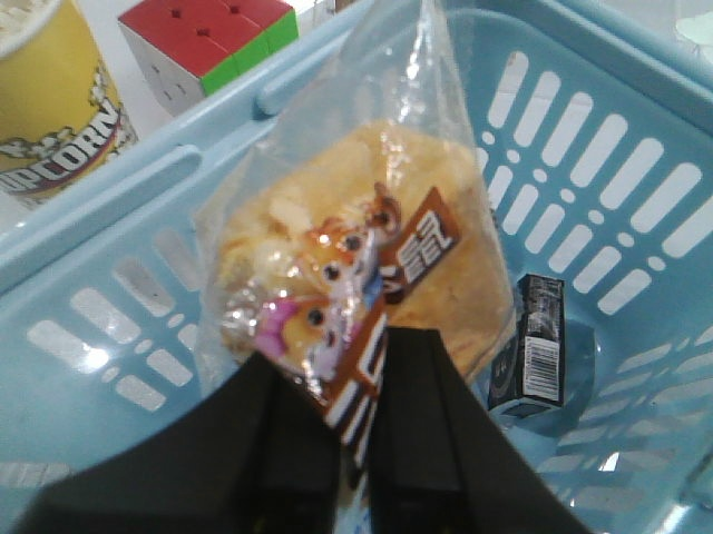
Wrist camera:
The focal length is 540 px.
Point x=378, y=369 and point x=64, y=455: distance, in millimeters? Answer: 194 mm
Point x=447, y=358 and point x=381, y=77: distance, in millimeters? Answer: 65 mm
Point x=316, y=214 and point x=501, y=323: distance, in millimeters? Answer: 86 mm
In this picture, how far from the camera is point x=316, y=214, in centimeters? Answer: 10.2 cm
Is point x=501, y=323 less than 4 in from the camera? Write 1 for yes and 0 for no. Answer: 0
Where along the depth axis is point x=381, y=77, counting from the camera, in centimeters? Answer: 12.6 cm
